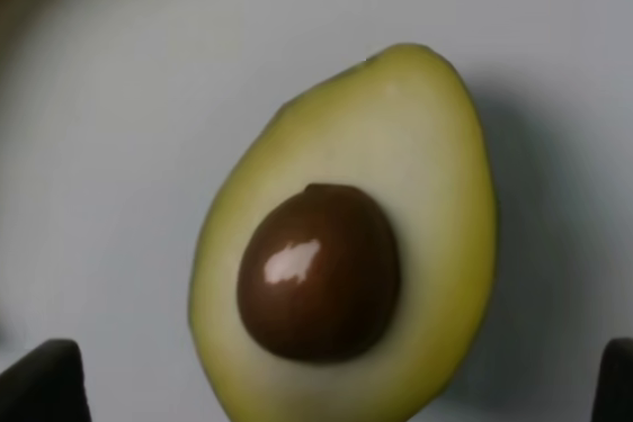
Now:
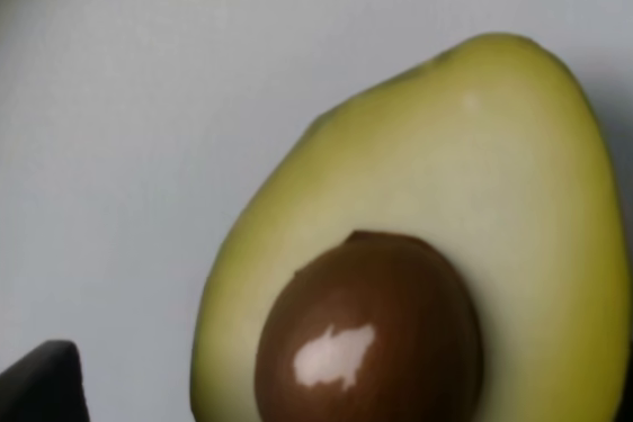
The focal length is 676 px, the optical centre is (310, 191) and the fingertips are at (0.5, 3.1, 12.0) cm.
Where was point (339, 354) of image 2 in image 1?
[295, 259]
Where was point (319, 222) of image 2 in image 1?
[284, 179]
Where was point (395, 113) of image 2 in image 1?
[338, 99]
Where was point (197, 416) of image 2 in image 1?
[192, 329]
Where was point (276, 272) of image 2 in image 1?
[252, 217]
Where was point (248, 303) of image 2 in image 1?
[232, 240]
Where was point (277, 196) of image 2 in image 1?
[253, 163]
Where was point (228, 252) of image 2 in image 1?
[216, 207]
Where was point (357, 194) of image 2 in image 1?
[311, 158]
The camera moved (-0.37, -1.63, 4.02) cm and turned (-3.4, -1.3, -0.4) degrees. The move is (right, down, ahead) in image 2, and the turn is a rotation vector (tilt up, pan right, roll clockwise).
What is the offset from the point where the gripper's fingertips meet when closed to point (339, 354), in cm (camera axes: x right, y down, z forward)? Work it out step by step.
In image 1: (295, 259)
Lens distortion: small
Corrected for the turn = (295, 259) rotated by (3.4, 1.3, 0.4) degrees = (310, 219)
Shift in y = 219 - 354 = -135 px
Pixels from centre = 219 - 191 = 28 px
Depth = (focal length * move down - pixels from centre * move ahead) / shift = (676 * (-1.63) - 28 * 4.02) / (-135) = (-1101.88 - 112.56) / (-135) = -1214.44 / (-135) = 9.0 cm
Right of the camera = (x - centre x) * depth / focal length = (339 - 310) * 9.0 / 676 = 0.4 cm
Down from the camera = (y - centre y) * depth / focal length = (354 - 191) * 9.0 / 676 = 2.2 cm
From the fingertips = (right, down, depth) - fingertips = (0.4, 2.2, 9.0) - (0.5, 3.1, 12.0) = (-0.1, -0.9, -3.0) cm
Would the fingertips close on that exact spot? no
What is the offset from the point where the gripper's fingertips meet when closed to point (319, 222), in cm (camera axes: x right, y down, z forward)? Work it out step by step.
In image 1: (284, 179)
Lens distortion: small
Corrected for the turn = (284, 179) rotated by (3.4, 1.3, 0.4) degrees = (300, 139)
Shift in y = 139 - 222 = -83 px
Pixels from centre = 139 - 191 = -52 px
Depth = (focal length * move down - pixels from centre * move ahead) / shift = (676 * (-1.63) - (-52) * 4.02) / (-83) = (-1101.88 - (-209.04)) / (-83) = -892.84 / (-83) = 10.8 cm
Right of the camera = (x - centre x) * depth / focal length = (319 - 310) * 10.8 / 676 = 0.1 cm
Down from the camera = (y - centre y) * depth / focal length = (222 - 191) * 10.8 / 676 = 0.5 cm
From the fingertips = (right, down, depth) - fingertips = (0.1, 0.5, 10.8) - (0.5, 3.1, 12.0) = (-0.4, -2.6, -1.2) cm
Would the fingertips close on that exact spot? no
